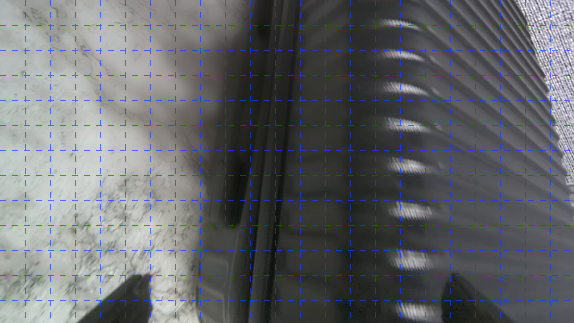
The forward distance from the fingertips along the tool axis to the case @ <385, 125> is 5.4cm.
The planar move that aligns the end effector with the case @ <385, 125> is 4.2cm right and 2.7cm up.
